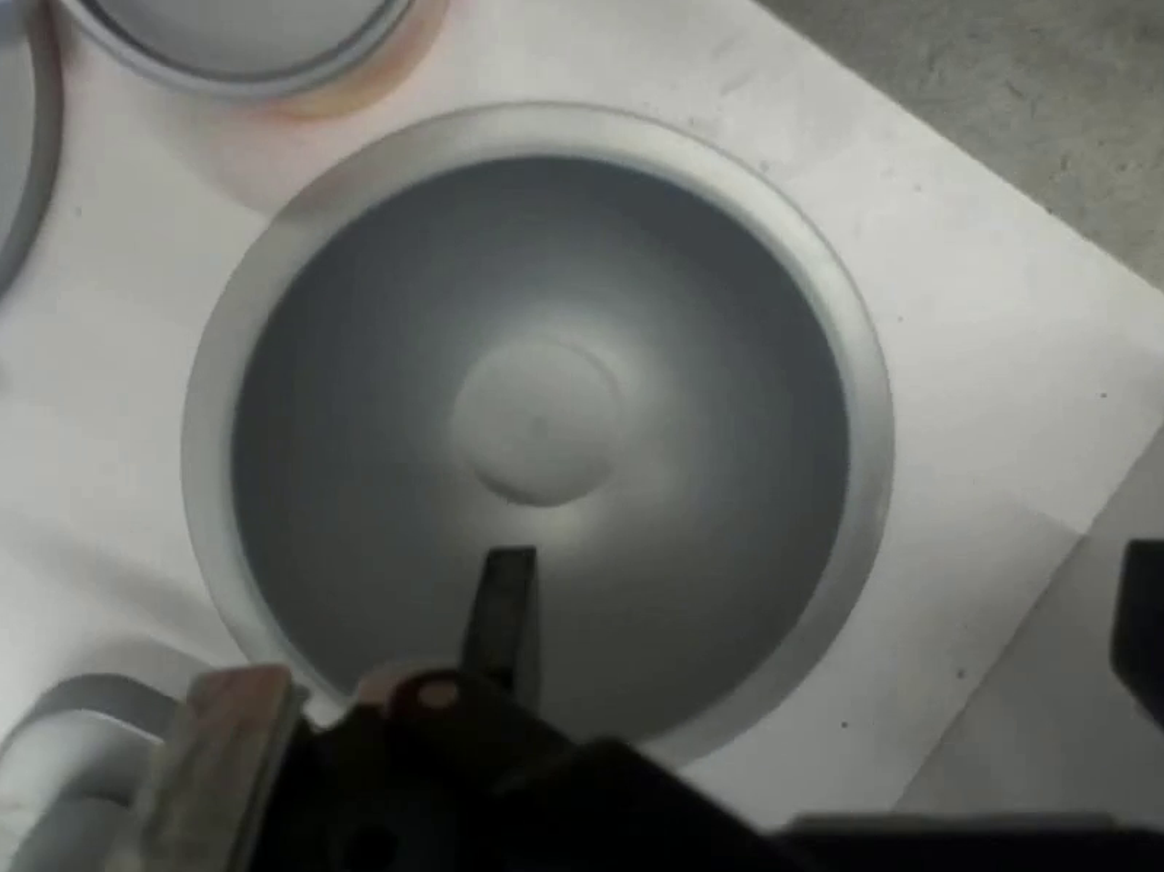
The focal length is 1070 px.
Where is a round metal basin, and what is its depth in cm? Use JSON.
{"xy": [538, 265], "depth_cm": 26.7}
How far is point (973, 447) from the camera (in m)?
0.275
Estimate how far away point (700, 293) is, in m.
0.268
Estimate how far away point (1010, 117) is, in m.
1.008
